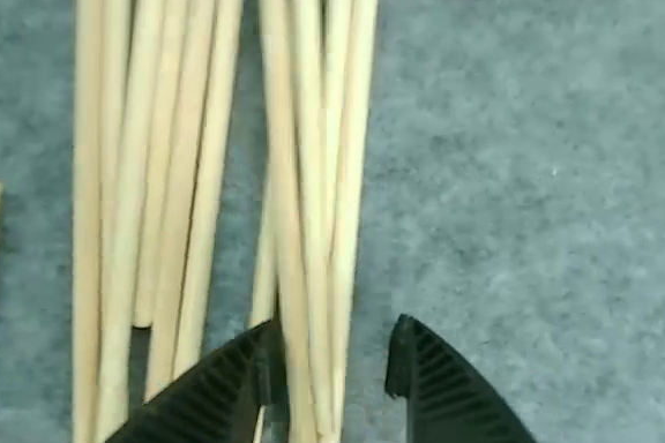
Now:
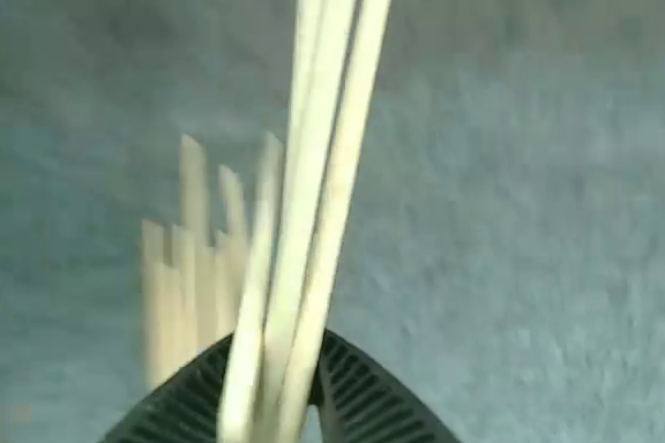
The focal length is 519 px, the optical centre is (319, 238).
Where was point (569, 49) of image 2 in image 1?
out of view
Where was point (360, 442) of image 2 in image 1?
on the gripper
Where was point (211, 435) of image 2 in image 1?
on the gripper
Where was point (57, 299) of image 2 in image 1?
out of view
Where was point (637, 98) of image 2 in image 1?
out of view
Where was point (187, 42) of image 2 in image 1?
out of view
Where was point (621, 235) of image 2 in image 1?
out of view
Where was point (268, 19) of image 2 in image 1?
out of view
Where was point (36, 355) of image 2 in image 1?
out of view
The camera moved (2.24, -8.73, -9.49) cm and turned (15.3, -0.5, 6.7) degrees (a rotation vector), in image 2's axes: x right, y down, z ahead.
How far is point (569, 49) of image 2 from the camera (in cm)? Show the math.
Same point in image 1: out of view, so can't triangulate
Depth: about 26.0 cm
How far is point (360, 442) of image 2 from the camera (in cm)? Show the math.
Same point in image 1: it moves with the camera, so can't triangulate
Depth: about 9.0 cm
